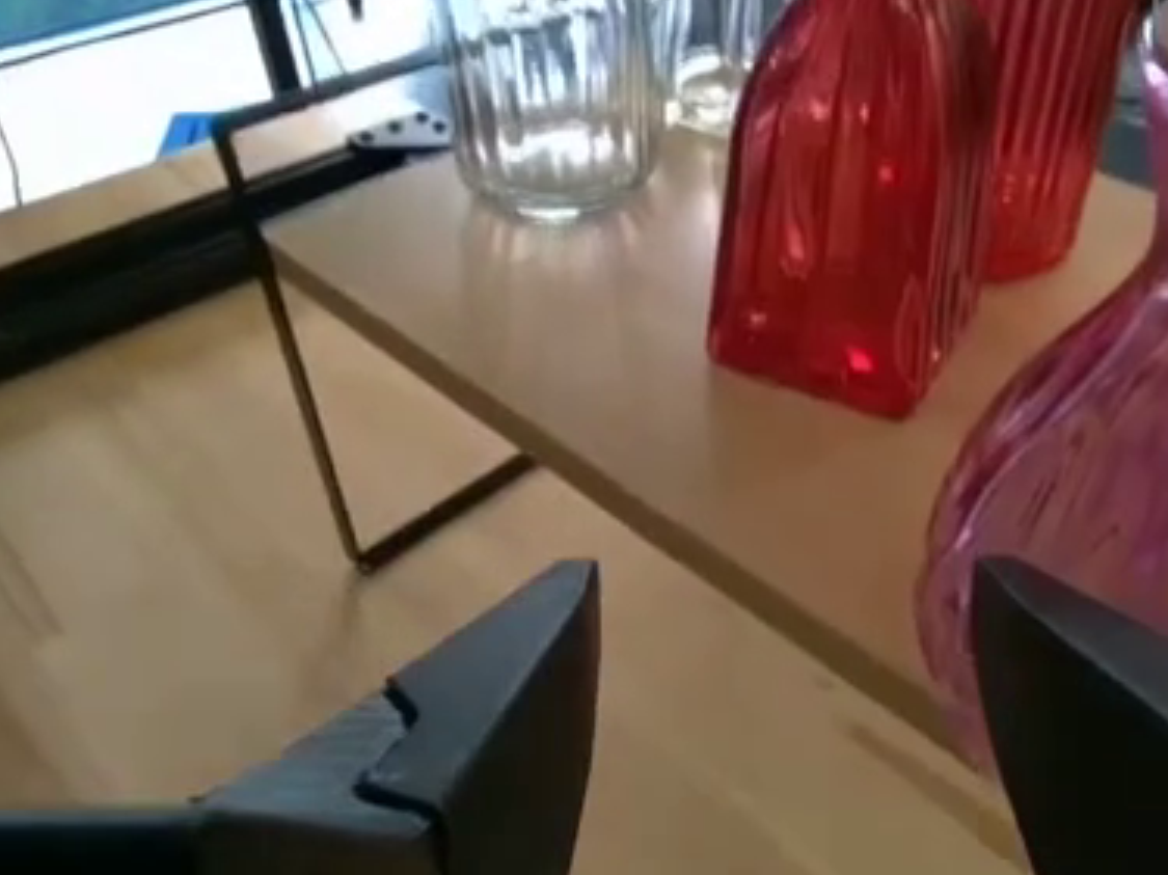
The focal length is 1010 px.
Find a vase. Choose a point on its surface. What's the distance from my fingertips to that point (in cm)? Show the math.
Where the fingertips would meet: at (796, 595), depth ~ 10.9 cm
Vase: at (848, 263), depth ~ 20.7 cm
Ahead = object depth - fingertip depth = 20.7 - 10.9 = 9.8 cm
Right of the fingertips ~ 2.0 cm
Down from the fingertips ~ -5.1 cm
Distance = sqrt(ahead**2 + right**2 + down**2) = sqrt(9.8**2 + 2.0**2 + (-5.1)**2) = 11.2 cm
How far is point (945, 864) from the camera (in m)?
0.296
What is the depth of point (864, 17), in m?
0.187
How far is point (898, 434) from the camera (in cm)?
22.1
